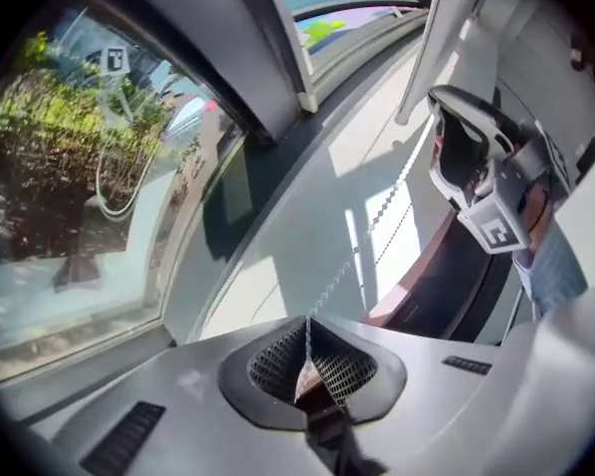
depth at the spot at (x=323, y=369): 82mm
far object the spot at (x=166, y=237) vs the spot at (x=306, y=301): the spot at (x=166, y=237)
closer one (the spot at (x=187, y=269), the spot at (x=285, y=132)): the spot at (x=285, y=132)
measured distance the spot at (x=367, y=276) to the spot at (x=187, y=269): 369mm
